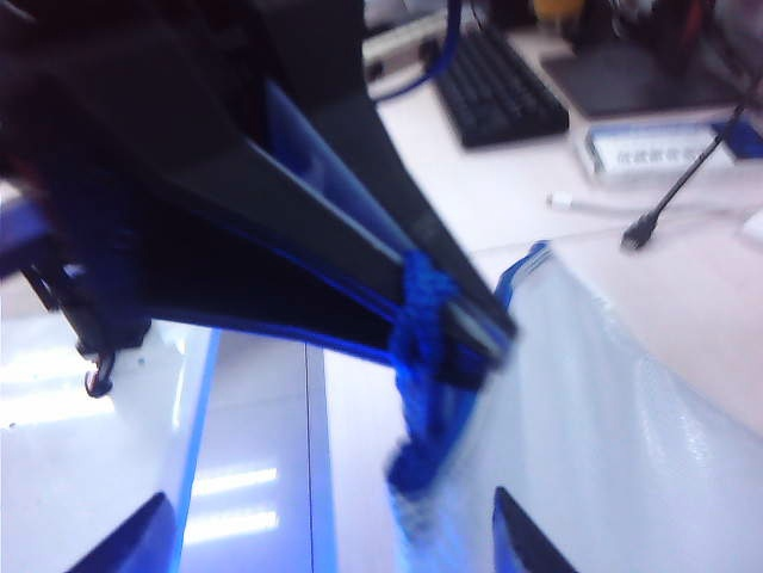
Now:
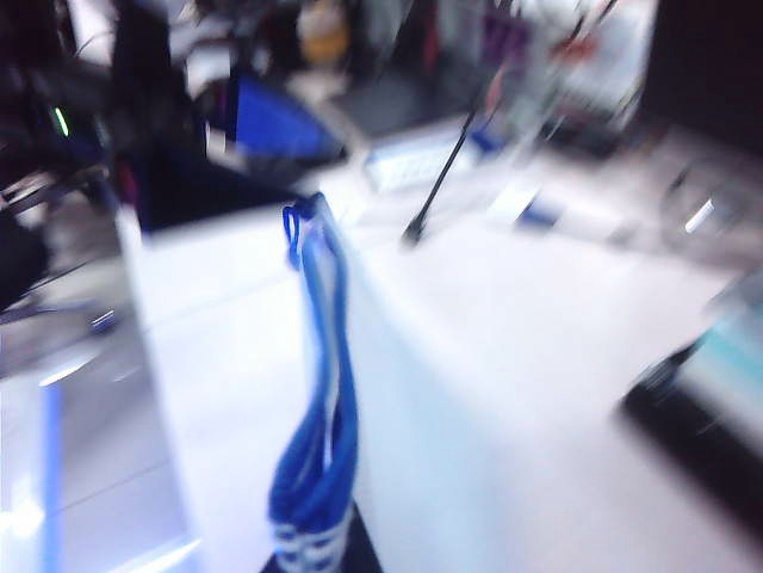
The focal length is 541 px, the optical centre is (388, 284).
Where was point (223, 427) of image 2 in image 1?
[391, 406]
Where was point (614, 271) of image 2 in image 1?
out of view
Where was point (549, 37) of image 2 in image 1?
out of view
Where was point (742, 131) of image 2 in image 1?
out of view
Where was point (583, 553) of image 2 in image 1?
out of view
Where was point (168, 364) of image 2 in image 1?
hidden
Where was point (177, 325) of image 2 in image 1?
hidden
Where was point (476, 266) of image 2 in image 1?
[723, 291]
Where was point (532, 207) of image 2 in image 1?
out of view
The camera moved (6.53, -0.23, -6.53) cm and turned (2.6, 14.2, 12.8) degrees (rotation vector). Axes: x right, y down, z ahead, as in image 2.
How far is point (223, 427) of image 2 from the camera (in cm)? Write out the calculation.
Same point in image 1: (391, 406)
Lens distortion: small
Without the rotation = (391, 406) rotated by (-2.6, -14.2, -12.8) degrees = (286, 447)
Disparity in x = 286 - 223 = 63 px
Pixels from centre = 286 - 388 = -102 px
Depth = (focal length * move right - pixels from centre * move ahead) / disparity = (541 * 6.53 - (-102) * (-6.53)) / 63 = (3532.73 - 666.06) / 63 = 2866.67 / 63 = 45.5 cm
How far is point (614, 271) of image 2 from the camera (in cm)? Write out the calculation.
Same point in image 1: out of view, so can't triangulate
Depth by eye ≈ 55.5 cm
